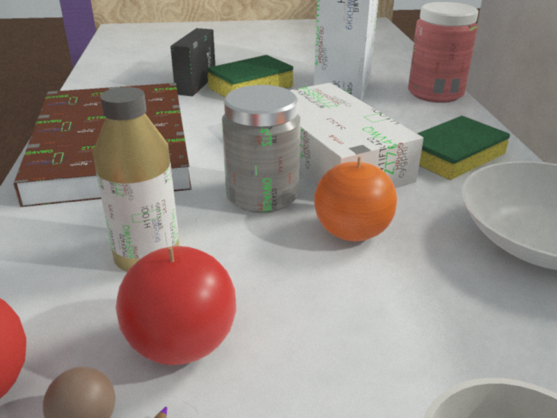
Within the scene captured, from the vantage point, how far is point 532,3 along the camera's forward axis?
0.970 meters

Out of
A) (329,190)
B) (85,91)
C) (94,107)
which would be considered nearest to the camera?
(329,190)

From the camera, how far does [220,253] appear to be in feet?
1.524

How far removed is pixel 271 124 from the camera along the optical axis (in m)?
0.467

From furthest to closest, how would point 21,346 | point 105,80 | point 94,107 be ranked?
point 105,80, point 94,107, point 21,346

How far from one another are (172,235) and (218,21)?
0.770m

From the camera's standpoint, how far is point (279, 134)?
18.56 inches

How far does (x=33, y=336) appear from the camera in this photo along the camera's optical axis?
384 mm

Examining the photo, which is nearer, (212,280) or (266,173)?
(212,280)

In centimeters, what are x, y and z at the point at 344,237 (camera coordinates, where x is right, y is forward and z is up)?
(5.5, 46.0, -2.3)

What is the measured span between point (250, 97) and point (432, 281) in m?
0.218

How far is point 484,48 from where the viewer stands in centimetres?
115.4

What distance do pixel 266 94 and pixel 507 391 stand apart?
13.08 inches

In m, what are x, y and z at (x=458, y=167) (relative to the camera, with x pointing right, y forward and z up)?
(0.184, 0.565, 0.042)

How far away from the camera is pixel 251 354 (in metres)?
0.371

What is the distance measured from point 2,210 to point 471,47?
1.914 feet

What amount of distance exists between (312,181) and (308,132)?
51 millimetres

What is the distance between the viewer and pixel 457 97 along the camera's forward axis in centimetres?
74.2

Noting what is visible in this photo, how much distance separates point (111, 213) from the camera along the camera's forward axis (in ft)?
1.364

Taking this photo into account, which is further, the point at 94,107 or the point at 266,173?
the point at 94,107

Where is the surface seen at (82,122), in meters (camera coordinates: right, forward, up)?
(-0.221, 0.623, 0.098)

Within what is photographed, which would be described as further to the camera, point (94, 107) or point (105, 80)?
point (105, 80)

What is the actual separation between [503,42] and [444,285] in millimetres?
815
